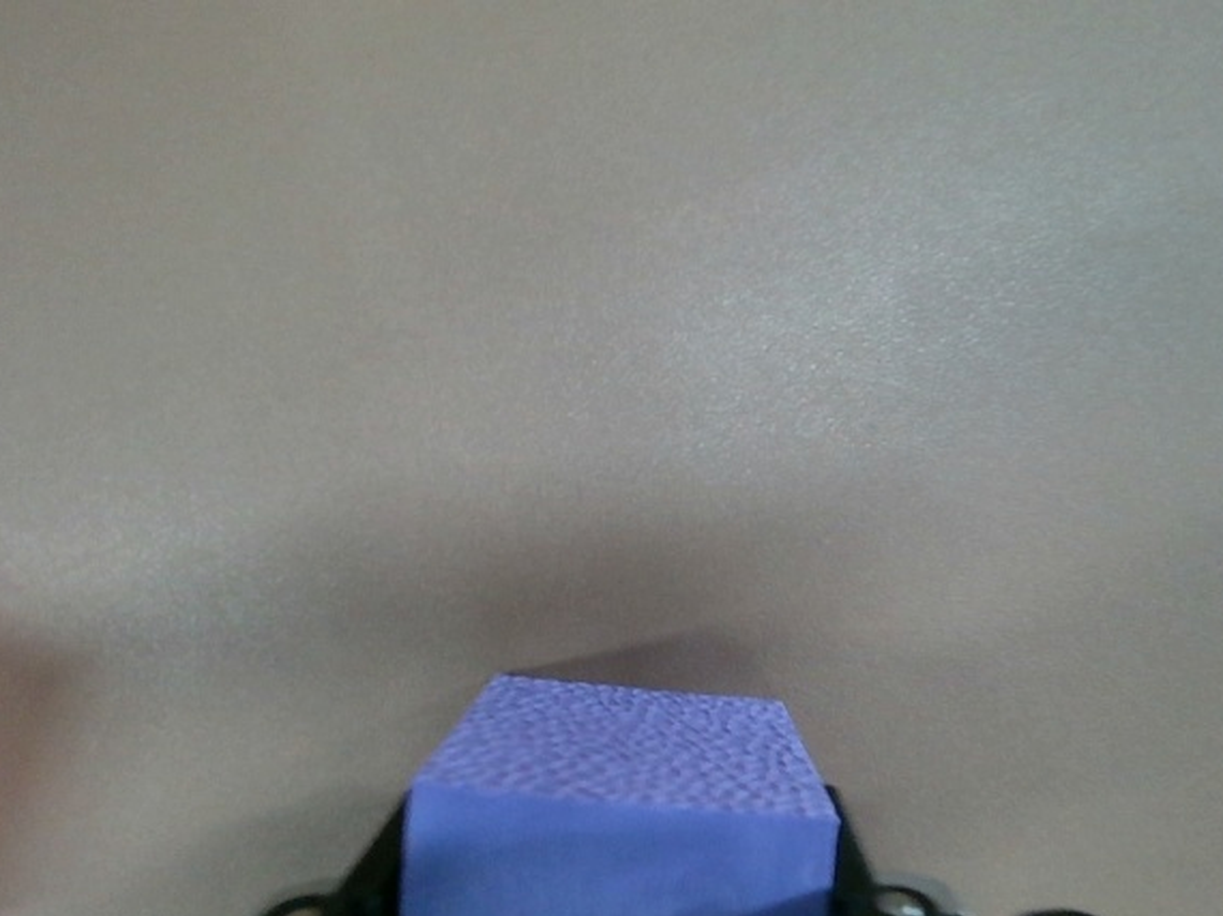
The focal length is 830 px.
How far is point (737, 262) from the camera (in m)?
0.169
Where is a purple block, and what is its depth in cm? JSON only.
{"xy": [621, 848], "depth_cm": 11.4}
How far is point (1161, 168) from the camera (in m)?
0.168
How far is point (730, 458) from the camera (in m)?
0.171
